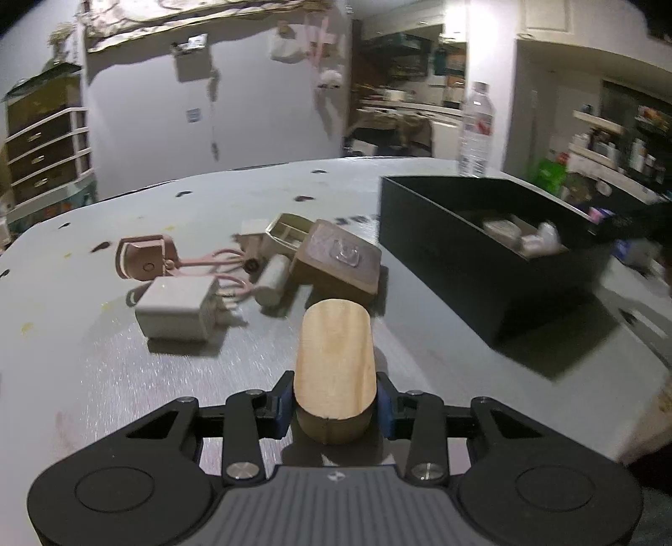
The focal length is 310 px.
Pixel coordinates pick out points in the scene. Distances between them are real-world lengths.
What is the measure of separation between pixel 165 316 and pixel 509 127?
2049 mm

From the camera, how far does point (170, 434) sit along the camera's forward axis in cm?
7.1

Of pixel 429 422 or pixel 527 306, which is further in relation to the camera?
pixel 527 306

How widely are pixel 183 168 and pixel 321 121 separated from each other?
2.047 ft

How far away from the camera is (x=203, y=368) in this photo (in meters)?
0.176

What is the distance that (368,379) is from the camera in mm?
129

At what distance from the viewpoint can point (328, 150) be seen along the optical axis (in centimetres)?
131.1

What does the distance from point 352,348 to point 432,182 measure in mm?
240

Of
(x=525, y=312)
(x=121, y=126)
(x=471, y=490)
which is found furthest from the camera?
(x=121, y=126)

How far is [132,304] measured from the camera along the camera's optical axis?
0.224 meters

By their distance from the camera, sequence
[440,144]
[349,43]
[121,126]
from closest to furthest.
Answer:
[121,126]
[349,43]
[440,144]

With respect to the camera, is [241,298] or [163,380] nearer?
[163,380]

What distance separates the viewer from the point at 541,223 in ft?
1.006

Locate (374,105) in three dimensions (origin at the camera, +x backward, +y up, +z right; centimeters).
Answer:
(-273.8, 204.8, 39.9)

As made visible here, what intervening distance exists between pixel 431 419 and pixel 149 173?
1376 mm

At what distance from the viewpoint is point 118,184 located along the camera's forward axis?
100.7cm

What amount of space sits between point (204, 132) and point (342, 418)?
4.317 feet

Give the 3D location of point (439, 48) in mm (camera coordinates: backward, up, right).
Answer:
(-2154, 2490, 1007)

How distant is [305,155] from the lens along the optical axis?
128.1cm

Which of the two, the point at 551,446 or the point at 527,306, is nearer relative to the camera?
the point at 551,446

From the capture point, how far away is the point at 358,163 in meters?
0.627

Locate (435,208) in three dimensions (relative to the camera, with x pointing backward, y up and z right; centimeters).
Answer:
(-21.7, 7.2, 7.4)

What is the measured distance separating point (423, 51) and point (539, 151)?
1682mm
